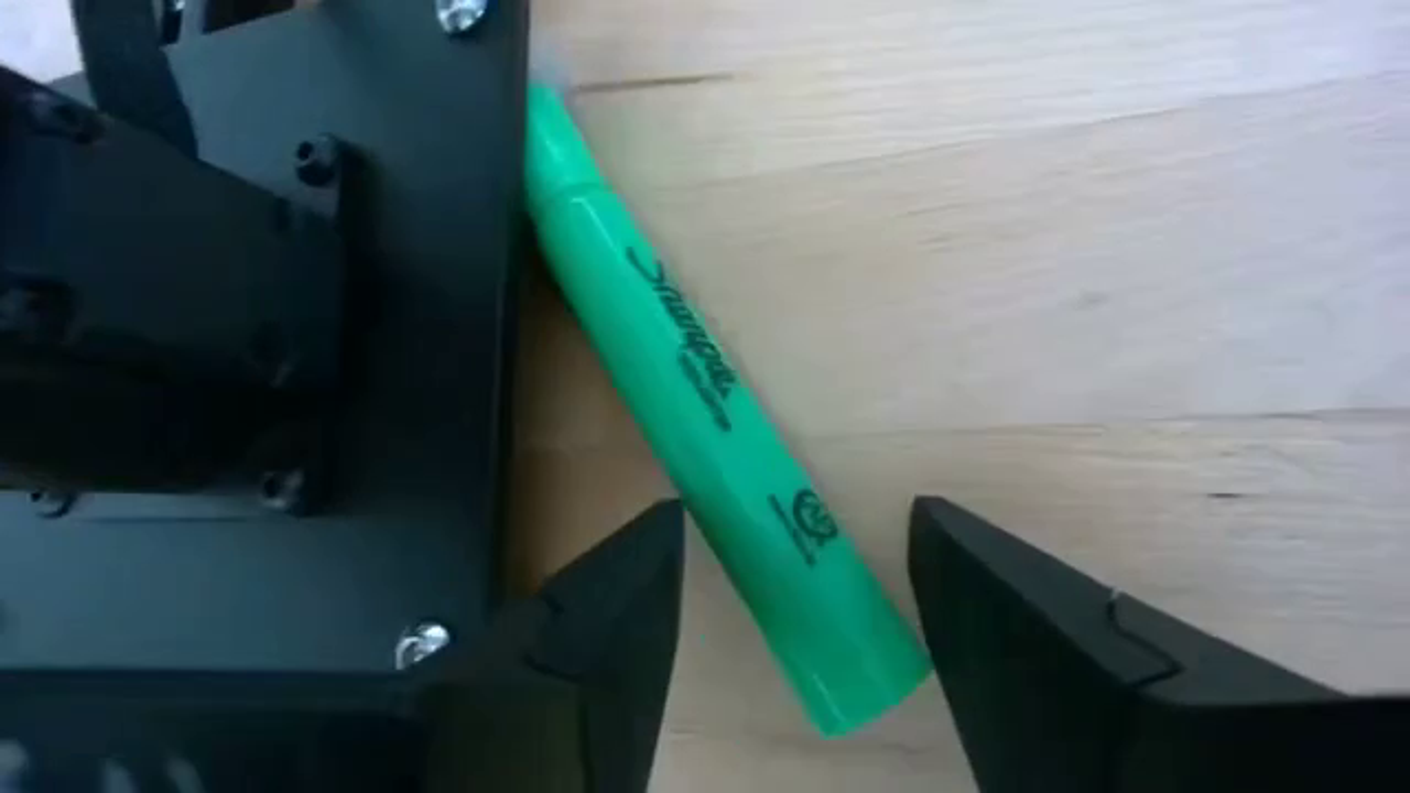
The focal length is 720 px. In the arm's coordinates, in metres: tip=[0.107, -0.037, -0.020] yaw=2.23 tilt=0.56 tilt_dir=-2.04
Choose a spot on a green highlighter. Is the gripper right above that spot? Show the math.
Green highlighter: pixel (717, 430)
Where the gripper would land: (777, 528)
Gap right in the image ≈ -0.008 m
Gap up in the image ≈ 0.015 m
Image right, in the arm's axes = (cos(yaw), sin(yaw)) = (cos(2.23), sin(2.23)) = (-0.612, 0.790)
Image up, in the arm's axes = (-sin(yaw), cos(yaw)) = (-0.790, -0.612)
Move = gap right * image right + gap up * image up = -0.008 * (-0.612, 0.790) + 0.015 * (-0.790, -0.612) = (-0.007, -0.015) m
Goal = tip + move = (0.107, -0.037) + (-0.007, -0.015) = (0.100, -0.052) m
Distance to move = sqrt((-0.007)^2 + (-0.015)^2) = 0.017 m
Lined up (within 0.02 m)? 0.017 < 0.02, so yes
